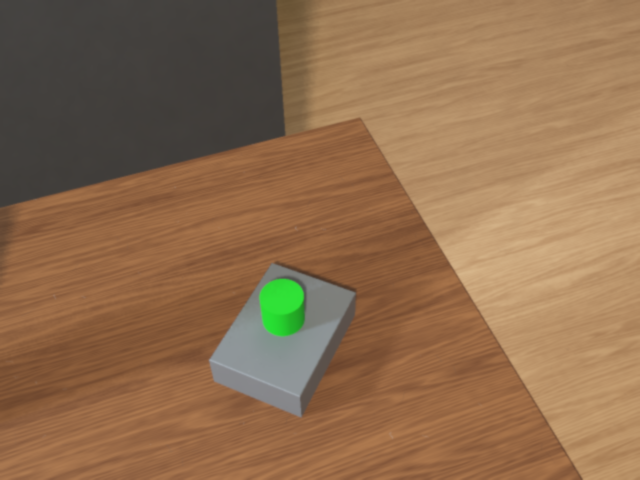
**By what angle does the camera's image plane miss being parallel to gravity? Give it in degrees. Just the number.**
49

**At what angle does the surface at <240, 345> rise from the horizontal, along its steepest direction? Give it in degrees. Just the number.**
0

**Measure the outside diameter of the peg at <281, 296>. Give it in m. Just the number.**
0.026

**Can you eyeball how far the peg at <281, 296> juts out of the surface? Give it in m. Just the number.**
0.022

